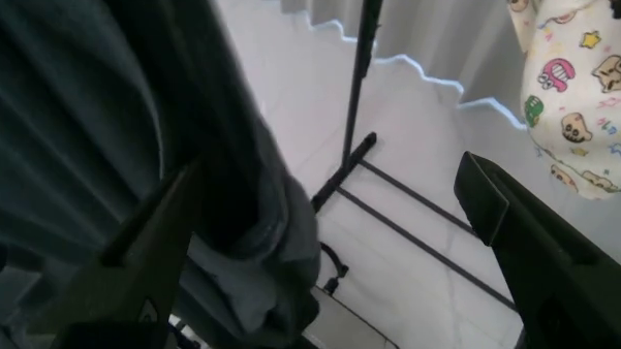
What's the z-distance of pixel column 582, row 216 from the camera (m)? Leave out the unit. 1.128
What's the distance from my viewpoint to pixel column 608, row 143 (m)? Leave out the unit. 0.439
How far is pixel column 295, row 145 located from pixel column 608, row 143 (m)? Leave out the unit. 0.952
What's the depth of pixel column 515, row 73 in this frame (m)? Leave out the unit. 1.219
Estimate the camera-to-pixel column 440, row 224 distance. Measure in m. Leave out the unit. 1.114
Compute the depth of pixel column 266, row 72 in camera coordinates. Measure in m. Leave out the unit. 1.458
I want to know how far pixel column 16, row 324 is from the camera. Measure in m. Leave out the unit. 0.300
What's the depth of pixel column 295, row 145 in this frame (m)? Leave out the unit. 1.272
